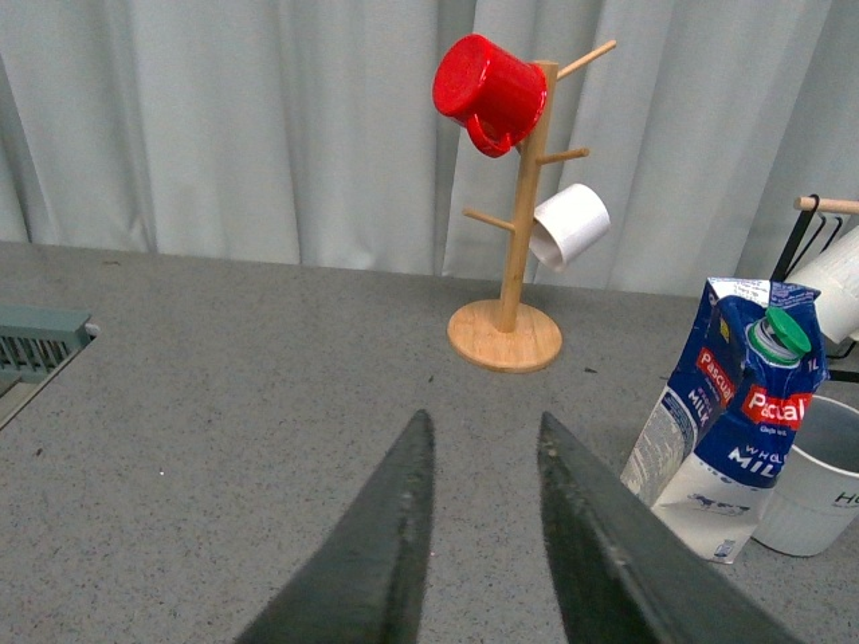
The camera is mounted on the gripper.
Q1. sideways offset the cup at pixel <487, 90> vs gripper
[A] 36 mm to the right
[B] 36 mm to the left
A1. A

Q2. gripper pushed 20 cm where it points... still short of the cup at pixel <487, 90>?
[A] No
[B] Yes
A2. B

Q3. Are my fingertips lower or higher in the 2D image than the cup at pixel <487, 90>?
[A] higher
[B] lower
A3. B

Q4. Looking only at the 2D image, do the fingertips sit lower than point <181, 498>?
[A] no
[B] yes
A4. A

